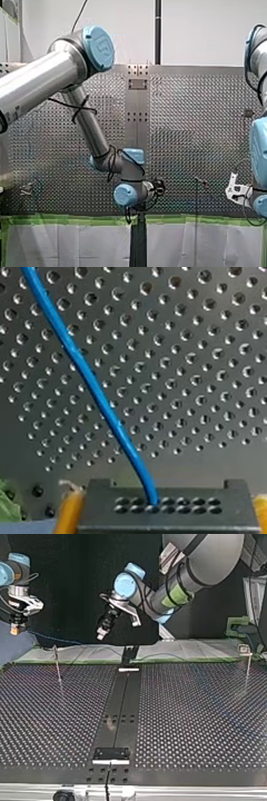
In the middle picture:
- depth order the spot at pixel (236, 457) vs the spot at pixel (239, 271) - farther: spot at pixel (236, 457)
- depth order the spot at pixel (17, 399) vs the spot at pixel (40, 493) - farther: spot at pixel (40, 493)
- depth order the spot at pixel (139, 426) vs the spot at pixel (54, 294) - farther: spot at pixel (139, 426)
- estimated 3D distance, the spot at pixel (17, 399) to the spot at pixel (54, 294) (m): 0.102
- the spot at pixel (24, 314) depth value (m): 0.370
